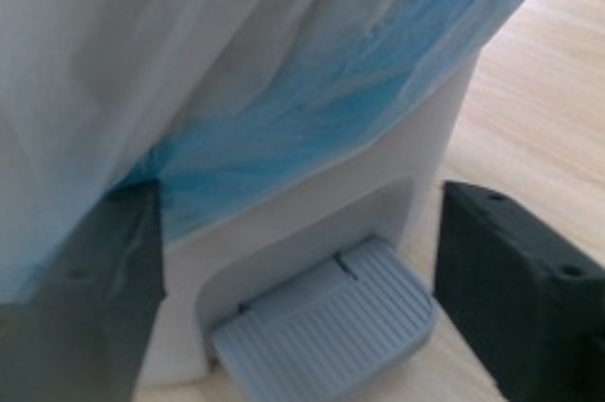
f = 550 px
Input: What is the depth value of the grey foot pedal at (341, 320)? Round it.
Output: Approx. 8 inches.
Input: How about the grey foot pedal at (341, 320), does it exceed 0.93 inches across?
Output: Yes.
